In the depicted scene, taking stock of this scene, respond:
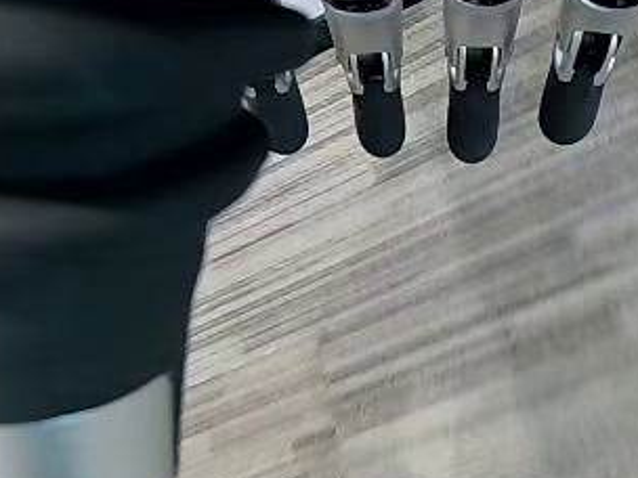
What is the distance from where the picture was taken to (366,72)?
0.558 ft

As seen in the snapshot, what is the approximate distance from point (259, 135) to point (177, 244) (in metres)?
0.016

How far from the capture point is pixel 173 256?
68 millimetres

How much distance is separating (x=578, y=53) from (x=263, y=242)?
710 mm

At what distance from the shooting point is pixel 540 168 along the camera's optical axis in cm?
71.5

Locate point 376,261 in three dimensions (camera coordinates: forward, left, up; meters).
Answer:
(0.766, -0.067, -0.026)

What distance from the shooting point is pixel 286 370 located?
766 mm

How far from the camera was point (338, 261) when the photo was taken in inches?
31.08

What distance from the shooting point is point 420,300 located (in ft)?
2.369

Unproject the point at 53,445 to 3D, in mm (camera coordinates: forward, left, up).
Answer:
(67, 25, -20)

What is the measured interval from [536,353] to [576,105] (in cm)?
51.7

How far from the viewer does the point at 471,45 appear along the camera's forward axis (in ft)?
0.540

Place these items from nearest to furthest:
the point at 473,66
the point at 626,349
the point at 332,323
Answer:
the point at 473,66, the point at 626,349, the point at 332,323

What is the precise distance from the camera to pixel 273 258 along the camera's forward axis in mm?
832

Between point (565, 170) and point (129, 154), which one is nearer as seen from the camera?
point (129, 154)

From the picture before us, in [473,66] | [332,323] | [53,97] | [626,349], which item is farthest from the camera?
[332,323]

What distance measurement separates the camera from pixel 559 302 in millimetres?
649

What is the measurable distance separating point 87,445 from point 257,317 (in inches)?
29.43

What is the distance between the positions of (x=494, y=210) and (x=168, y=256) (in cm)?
68.9

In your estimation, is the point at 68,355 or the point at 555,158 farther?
the point at 555,158

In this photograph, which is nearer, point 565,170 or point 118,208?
point 118,208

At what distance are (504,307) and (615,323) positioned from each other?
0.114 metres

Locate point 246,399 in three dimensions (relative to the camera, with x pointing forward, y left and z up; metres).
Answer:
(0.774, 0.083, -0.187)
